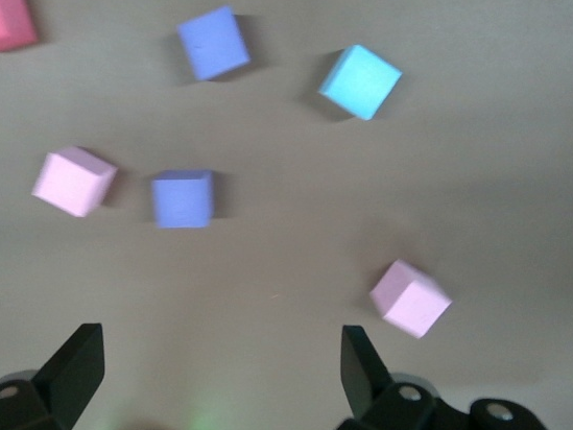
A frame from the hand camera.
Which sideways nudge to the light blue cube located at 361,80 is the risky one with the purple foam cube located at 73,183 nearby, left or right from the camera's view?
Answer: left
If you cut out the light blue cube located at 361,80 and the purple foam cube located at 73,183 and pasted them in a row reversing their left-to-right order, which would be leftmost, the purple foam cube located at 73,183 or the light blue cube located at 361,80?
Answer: the light blue cube
